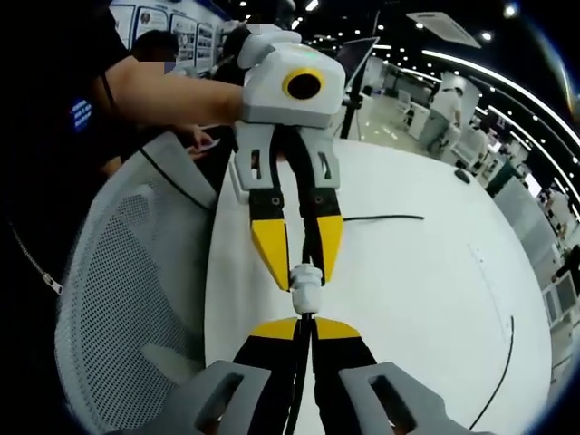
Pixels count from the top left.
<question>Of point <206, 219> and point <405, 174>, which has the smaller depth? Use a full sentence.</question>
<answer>Comparing point <206, 219> with point <405, 174>, the nearer to the camera is point <206, 219>.</answer>
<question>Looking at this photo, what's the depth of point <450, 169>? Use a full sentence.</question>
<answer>Point <450, 169> has a depth from the camera of 67.3 centimeters.</answer>
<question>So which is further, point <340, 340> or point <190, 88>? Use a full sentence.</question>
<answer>Of point <340, 340> and point <190, 88>, the more distant from the viewpoint is point <190, 88>.</answer>
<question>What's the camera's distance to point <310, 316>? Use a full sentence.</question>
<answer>From where the picture was taken, point <310, 316> is about 10.9 centimeters away.</answer>
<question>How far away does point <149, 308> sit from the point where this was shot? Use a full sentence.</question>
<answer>Point <149, 308> lies at roughly 15.9 centimeters from the camera.</answer>
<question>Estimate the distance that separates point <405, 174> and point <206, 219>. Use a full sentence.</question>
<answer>Measured point to point, point <405, 174> and point <206, 219> are 55.4 centimeters apart.</answer>
